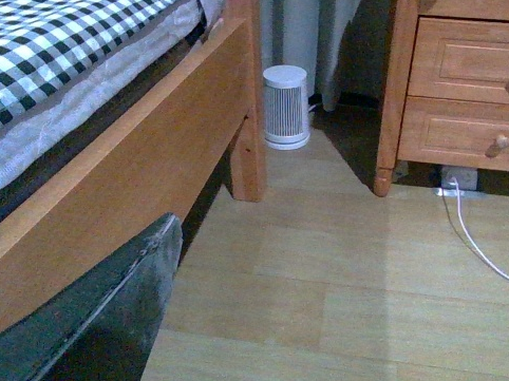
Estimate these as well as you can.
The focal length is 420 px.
Does the checked cover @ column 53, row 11 lie on the left-hand or right-hand side of the gripper?
a. left
b. right
Answer:
a
How far in front of the tool tip does the checked cover sit along the gripper's pointing direction, ignoring sideways offset?
a. 0.054 meters
b. 0.569 meters
c. 0.119 meters
d. 0.260 meters
Answer:
d
